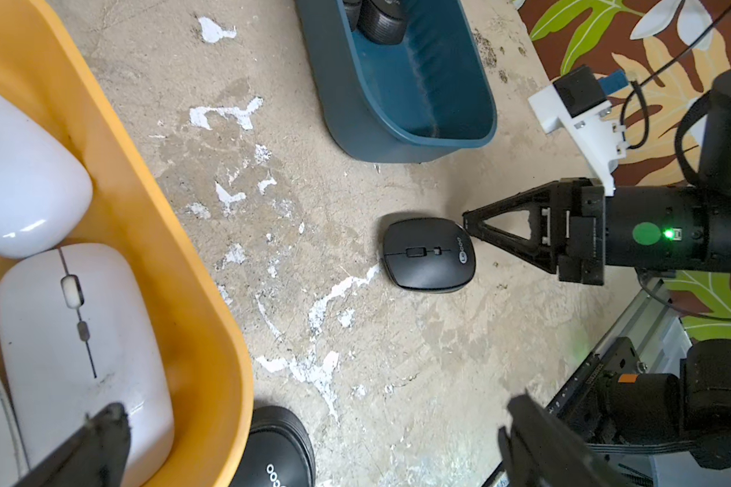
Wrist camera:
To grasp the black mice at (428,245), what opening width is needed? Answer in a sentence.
I'd say 5.8 centimeters.
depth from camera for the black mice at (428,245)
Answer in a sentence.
I'd say 31.5 centimeters.
